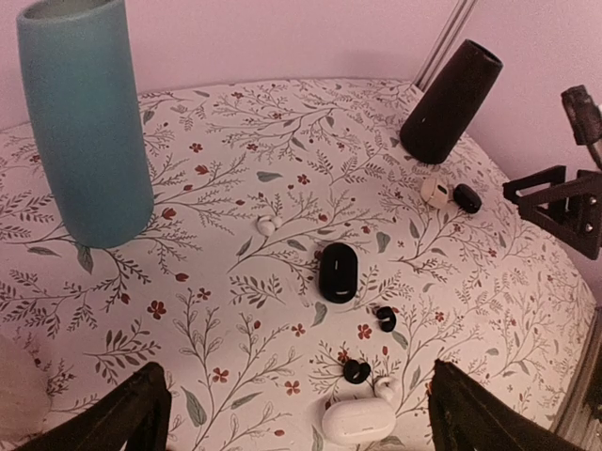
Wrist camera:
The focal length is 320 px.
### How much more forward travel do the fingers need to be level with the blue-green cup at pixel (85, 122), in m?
0.117 m.

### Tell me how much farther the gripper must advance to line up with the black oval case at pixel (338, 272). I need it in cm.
19.4 cm.

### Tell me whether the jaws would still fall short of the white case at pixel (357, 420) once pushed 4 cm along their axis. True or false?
True.

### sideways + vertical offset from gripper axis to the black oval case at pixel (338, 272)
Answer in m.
Right: 0.038 m and down: 0.090 m.

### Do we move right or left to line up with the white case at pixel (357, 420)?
Right.

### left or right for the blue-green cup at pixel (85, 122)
Left.

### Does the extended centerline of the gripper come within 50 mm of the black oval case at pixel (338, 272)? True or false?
False.

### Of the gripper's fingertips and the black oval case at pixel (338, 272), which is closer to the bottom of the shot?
The gripper's fingertips.

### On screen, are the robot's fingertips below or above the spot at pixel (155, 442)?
Above.

